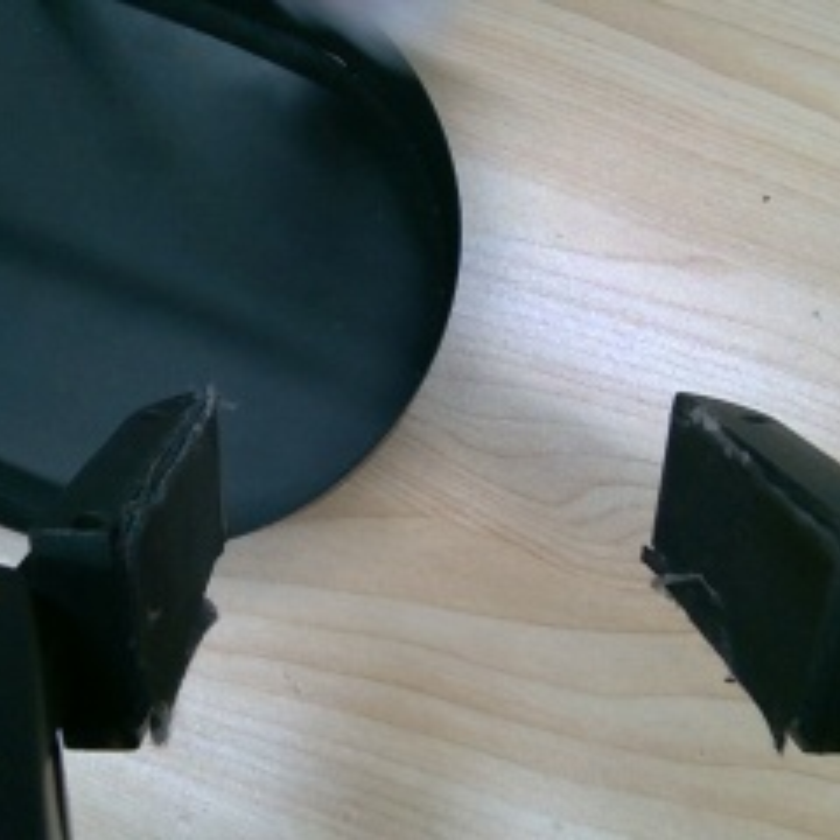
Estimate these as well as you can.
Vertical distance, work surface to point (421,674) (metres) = 0.00
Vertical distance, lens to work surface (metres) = 0.20
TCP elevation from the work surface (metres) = 0.09
